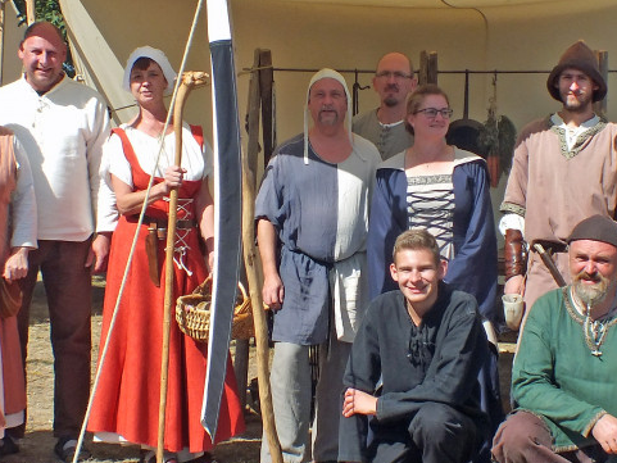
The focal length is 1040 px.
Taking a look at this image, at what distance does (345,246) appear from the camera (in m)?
3.85

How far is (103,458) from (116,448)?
0.16 metres

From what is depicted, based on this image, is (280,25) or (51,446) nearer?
(51,446)

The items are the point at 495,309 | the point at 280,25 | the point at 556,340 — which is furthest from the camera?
the point at 280,25

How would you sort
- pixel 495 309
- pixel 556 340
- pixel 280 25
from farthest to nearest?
pixel 280 25 > pixel 495 309 > pixel 556 340

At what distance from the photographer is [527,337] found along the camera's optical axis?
323 centimetres

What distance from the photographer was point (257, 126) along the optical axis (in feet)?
16.7

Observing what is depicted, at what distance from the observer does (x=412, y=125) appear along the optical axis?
3885 mm

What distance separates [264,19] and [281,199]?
7.31ft

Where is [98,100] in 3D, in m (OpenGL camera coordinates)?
(-0.84, 0.53, -4.23)

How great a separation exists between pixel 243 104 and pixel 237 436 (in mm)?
2355

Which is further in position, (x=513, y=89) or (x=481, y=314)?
(x=513, y=89)

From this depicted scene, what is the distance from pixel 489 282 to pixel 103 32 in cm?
270

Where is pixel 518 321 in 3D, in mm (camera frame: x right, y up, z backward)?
(745, -318, -3630)

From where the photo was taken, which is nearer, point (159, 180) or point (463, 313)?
point (463, 313)

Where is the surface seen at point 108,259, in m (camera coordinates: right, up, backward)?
(-0.79, -0.11, -4.13)

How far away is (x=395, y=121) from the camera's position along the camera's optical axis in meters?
4.73

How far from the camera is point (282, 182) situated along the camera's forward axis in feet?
12.9

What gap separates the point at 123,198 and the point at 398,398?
1339 millimetres

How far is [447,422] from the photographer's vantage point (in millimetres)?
3215

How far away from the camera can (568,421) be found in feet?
10.1

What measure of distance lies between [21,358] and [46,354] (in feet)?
8.38

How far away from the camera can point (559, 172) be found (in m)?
3.66
